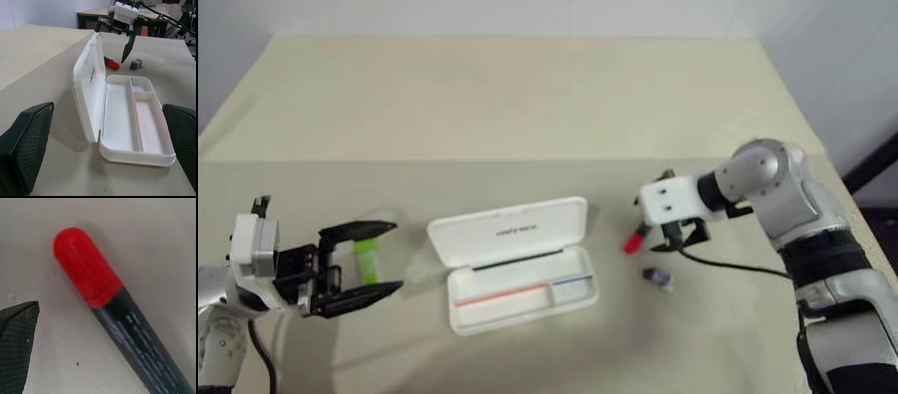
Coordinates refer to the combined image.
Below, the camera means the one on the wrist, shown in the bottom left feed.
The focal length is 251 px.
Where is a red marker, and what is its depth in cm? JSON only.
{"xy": [88, 269], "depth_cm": 10.5}
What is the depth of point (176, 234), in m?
0.133
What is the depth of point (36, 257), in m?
0.115
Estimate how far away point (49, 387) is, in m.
0.116
